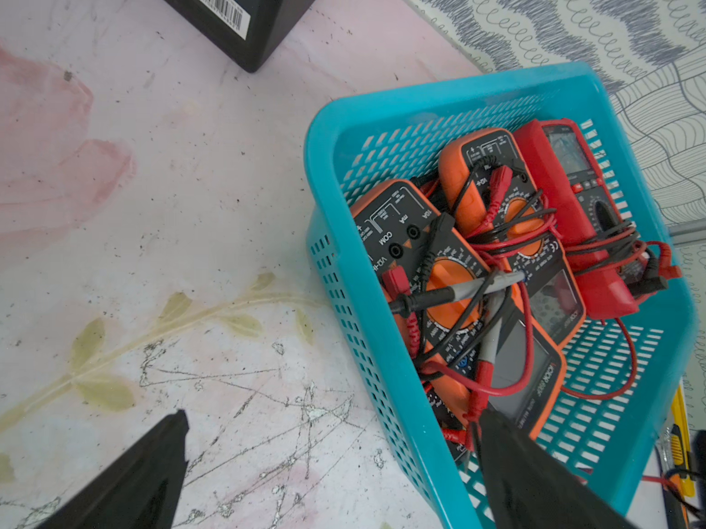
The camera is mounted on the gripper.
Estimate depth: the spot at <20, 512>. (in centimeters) 13.6 centimeters
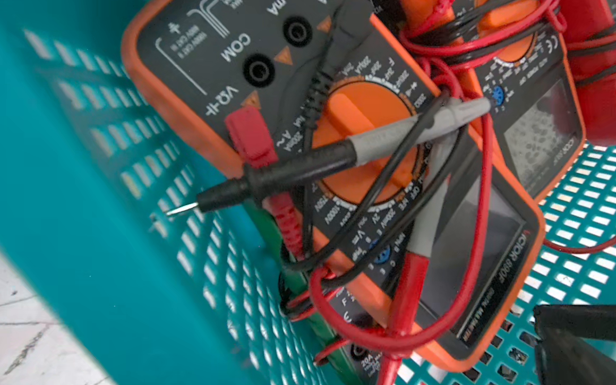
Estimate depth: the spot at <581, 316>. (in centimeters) 14.4 centimeters
